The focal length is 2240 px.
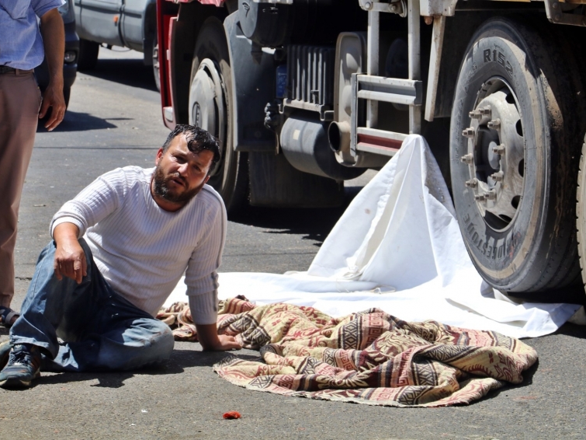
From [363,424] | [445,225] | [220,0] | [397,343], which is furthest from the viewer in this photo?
[220,0]

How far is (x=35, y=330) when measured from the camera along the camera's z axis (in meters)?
8.18

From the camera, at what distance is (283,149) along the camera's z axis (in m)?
14.2

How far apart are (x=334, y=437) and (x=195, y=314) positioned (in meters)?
2.07

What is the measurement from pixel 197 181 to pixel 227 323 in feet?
4.65

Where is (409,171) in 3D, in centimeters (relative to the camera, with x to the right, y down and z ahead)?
(59, -25, 1138)

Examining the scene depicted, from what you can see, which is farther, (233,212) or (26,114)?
(233,212)

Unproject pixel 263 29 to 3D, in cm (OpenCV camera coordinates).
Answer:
(-18, -116, 1359)

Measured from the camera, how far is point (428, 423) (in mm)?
7344

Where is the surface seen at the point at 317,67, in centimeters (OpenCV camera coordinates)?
(15, -91, 1334)

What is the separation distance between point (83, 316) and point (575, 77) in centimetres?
228

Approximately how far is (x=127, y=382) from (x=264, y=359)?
87cm

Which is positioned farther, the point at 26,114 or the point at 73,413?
the point at 26,114

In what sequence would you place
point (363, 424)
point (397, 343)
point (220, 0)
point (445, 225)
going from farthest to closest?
1. point (220, 0)
2. point (445, 225)
3. point (397, 343)
4. point (363, 424)

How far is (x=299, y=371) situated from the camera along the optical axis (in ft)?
27.5

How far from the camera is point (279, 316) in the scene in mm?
9844

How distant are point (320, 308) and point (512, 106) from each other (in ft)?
4.81

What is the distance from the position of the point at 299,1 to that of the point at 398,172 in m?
2.33

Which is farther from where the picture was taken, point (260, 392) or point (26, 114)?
point (26, 114)

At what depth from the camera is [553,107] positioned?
918 cm

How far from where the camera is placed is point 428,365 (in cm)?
817

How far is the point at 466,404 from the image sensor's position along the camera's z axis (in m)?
7.74

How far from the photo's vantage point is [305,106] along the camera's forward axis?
13.6 metres
